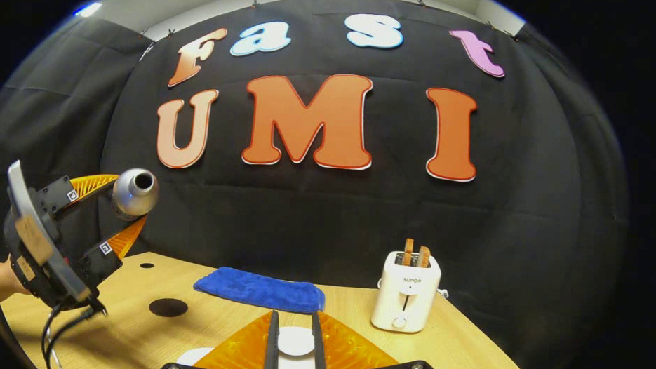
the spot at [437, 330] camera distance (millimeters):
364
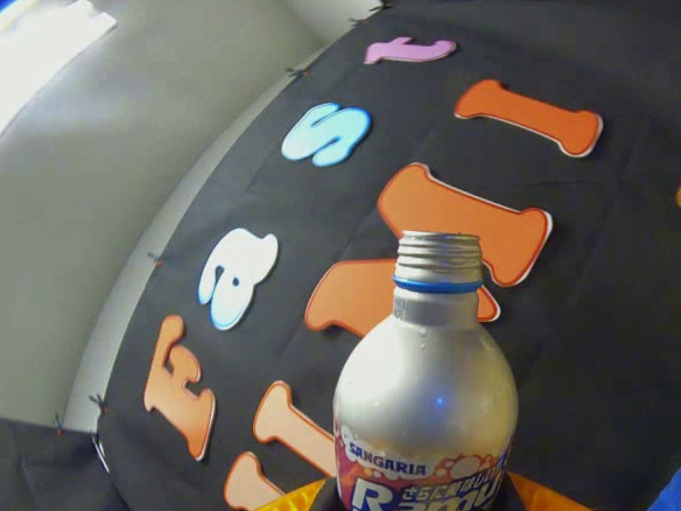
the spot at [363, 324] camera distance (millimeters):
551
